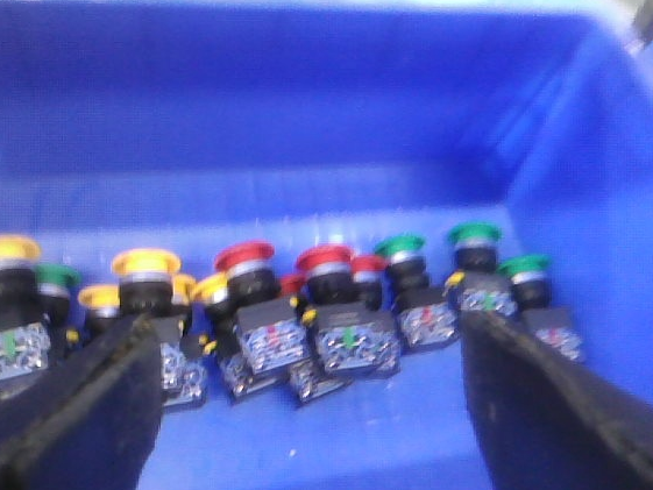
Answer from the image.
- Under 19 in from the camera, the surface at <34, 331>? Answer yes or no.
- Yes
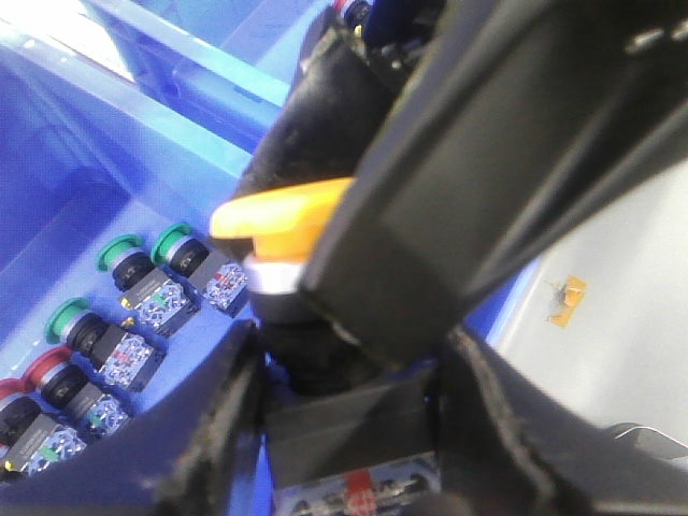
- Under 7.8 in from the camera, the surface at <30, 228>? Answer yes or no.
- No
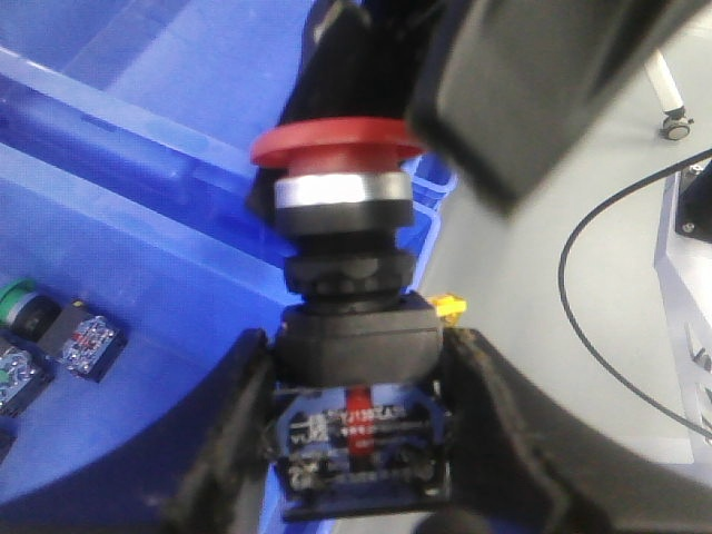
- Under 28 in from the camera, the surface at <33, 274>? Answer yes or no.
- Yes
